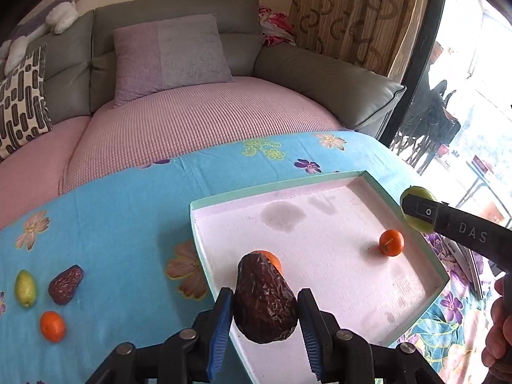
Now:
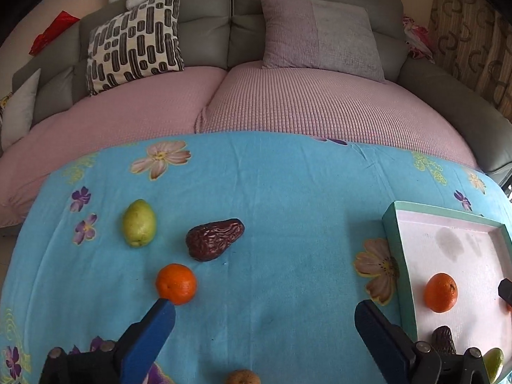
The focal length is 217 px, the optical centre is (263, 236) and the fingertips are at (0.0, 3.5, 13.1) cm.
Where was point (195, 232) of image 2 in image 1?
[50, 284]
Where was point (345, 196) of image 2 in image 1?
[160, 213]
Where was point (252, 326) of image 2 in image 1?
[101, 342]
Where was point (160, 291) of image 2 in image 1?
[44, 335]
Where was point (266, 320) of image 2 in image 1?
[108, 334]
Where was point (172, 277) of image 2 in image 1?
[46, 322]
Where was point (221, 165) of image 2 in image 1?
[68, 222]
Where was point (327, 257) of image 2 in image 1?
[144, 272]
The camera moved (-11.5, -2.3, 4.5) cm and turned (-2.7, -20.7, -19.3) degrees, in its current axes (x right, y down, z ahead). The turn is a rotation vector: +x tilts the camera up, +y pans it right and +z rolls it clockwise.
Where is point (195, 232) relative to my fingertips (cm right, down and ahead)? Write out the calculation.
Match in image 1: (50, 284)
Lens distortion: too large to triangulate
Depth by eye ≈ 18.2 cm
Right of the camera ≈ -5.9 cm
Down from the camera ≈ -0.4 cm
From the fingertips = (right, down, depth) - fingertips = (-5.9, -0.4, 18.2) - (0.0, 3.5, 13.1) = (-5.9, -3.9, 5.1) cm
Between the fingers? no
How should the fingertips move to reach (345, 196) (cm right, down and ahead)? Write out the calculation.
Match in image 1: (160, 213)
Lens distortion: too large to triangulate
Depth by eye ≈ 24.0 cm
Right of the camera ≈ 9.7 cm
Down from the camera ≈ -4.7 cm
From the fingertips = (right, down, depth) - fingertips = (9.7, -4.7, 24.0) - (0.0, 3.5, 13.1) = (9.7, -8.2, 10.9) cm
Between the fingers? no
